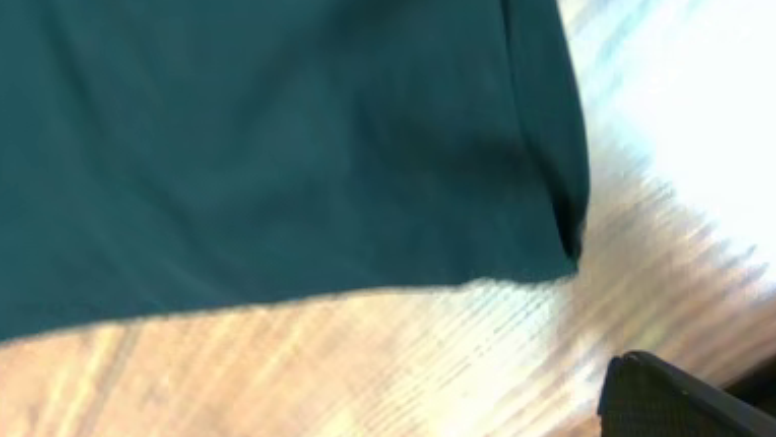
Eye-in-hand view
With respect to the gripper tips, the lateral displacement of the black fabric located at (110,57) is 7 cm to the left.
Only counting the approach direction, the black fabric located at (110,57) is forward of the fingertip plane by 16 cm.
